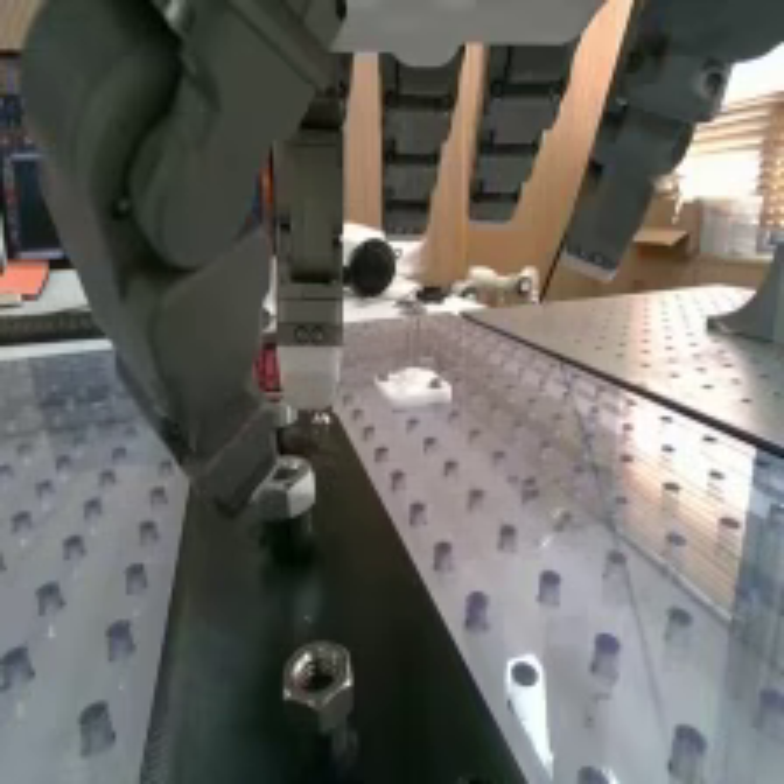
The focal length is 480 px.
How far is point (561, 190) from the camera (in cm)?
302.8
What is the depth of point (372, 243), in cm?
108.2
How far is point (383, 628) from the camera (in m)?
0.12
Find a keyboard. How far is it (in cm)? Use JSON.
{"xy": [61, 323], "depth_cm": 85.4}
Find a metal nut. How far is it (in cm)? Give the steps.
Location: (320, 680)
Endpoints: (285, 687), (351, 687)
Size in the image = 351 - 285 = 66 px
Real size ~ 1.2 cm
Depth = focal length * real size / size in the image = 480 * 1.2 / 66 = 8.7 cm
